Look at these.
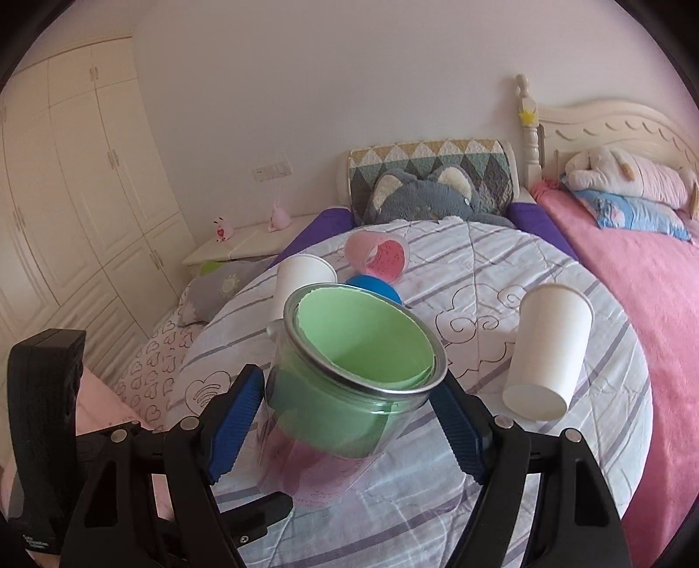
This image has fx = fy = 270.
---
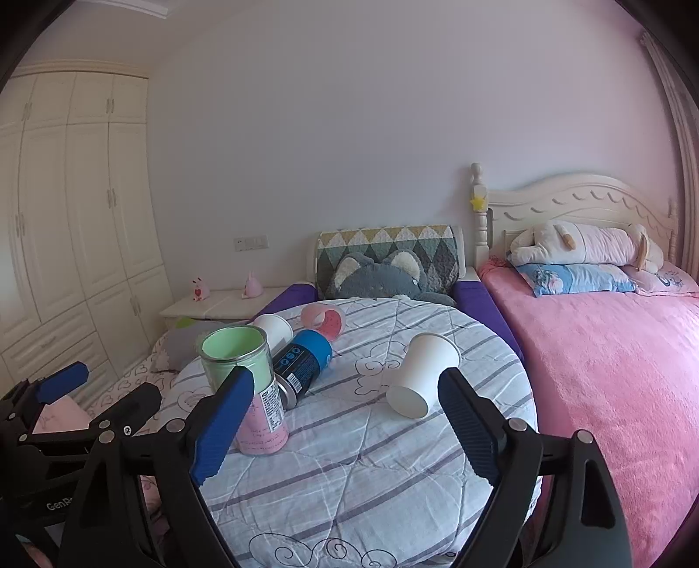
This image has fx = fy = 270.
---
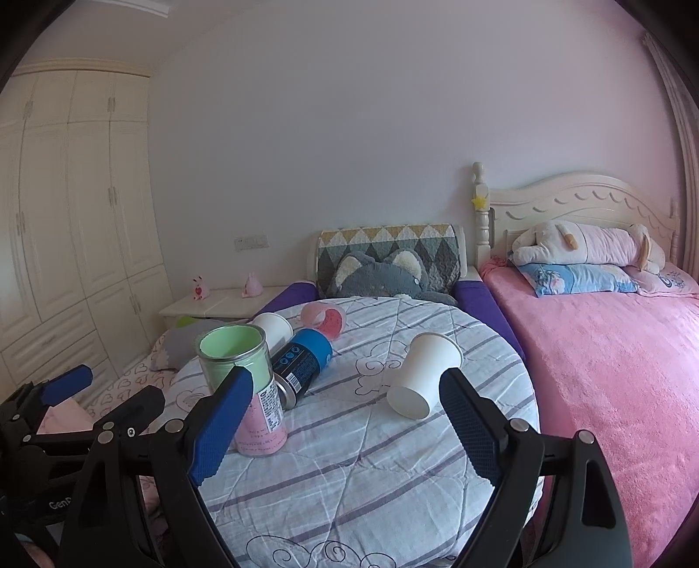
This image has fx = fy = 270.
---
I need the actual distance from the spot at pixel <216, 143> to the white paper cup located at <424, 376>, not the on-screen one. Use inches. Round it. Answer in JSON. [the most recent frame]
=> {"result_in": 71}
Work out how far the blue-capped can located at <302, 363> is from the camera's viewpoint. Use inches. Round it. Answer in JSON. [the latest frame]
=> {"result_in": 13}
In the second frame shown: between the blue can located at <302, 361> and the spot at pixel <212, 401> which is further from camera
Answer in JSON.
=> {"result": "blue can located at <302, 361>"}
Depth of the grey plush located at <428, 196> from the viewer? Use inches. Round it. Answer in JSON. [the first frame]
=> {"result_in": 33}
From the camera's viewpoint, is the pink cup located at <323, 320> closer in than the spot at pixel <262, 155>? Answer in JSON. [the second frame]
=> {"result": true}
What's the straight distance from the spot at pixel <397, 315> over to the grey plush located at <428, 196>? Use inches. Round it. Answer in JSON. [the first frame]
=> {"result_in": 33}
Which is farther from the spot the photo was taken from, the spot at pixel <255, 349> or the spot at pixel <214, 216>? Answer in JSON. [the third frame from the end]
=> {"result": "spot at pixel <214, 216>"}
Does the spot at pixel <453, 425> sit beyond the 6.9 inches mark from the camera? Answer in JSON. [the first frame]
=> {"result": false}
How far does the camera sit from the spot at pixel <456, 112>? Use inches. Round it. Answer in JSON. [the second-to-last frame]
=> {"result_in": 40}
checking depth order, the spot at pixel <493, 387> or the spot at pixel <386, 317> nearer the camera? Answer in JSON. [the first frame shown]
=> {"result": "spot at pixel <386, 317>"}
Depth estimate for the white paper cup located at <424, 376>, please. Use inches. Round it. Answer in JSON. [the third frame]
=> {"result_in": 11}
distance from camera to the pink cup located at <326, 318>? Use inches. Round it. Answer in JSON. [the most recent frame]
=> {"result_in": 18}
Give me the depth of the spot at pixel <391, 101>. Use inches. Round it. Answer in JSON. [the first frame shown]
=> {"result_in": 37}
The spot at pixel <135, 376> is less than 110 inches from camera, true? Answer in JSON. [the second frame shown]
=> {"result": true}
